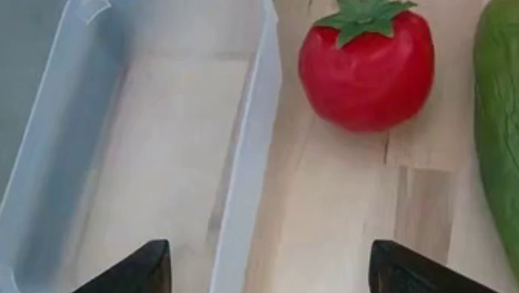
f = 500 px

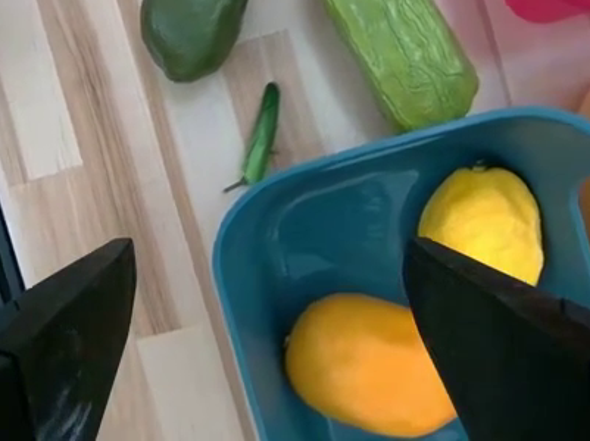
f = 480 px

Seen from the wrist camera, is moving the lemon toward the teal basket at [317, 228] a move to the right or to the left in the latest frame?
left
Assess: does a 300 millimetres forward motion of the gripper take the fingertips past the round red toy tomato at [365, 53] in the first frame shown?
Yes.
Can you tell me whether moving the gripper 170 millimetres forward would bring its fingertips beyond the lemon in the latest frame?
Yes.
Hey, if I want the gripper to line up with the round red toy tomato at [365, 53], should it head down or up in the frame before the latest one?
up
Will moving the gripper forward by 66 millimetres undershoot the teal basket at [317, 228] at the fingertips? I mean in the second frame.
Yes.
